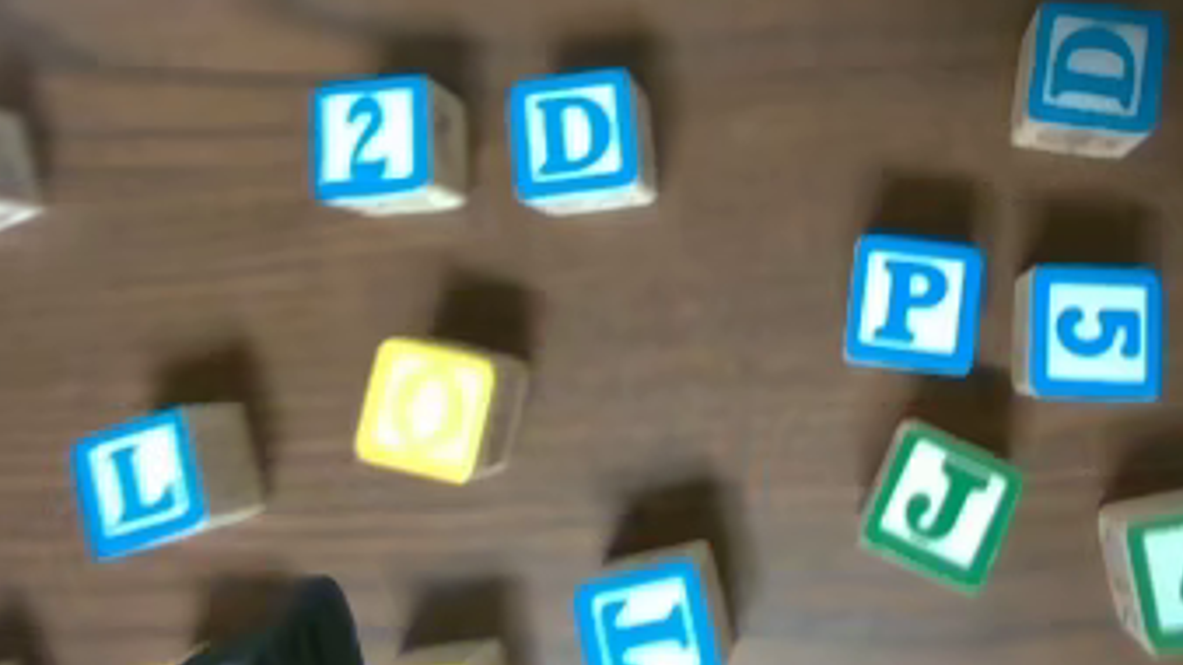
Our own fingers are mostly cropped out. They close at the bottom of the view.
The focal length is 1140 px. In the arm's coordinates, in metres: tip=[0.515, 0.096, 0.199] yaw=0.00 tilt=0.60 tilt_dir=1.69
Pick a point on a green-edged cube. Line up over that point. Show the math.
Green-edged cube: pixel (946, 498)
Going straight down, the gripper lands at: (824, 510)
Offset right in the picture ≈ 0.029 m
Offset up in the picture ≈ 0.005 m
Picture right, in the arm's axes = (cos(yaw), sin(yaw)) = (cos(0.00), sin(0.00)) = (1.000, 0.000)
Picture up, in the arm's axes = (-sin(yaw), cos(yaw)) = (0.000, 1.000)
Move = offset right × picture right + offset up × picture up = 0.029 × (1.000, 0.000) + 0.005 × (0.000, 1.000) = (0.029, 0.005) m
Goal = tip + move = (0.515, 0.096) + (0.029, 0.005) = (0.544, 0.101) m
Distance to move = √(0.029² + 0.005²) = 0.029 m
Lined up to begin with (within 0.02 m)? 0.029 ≥ 0.02, so no
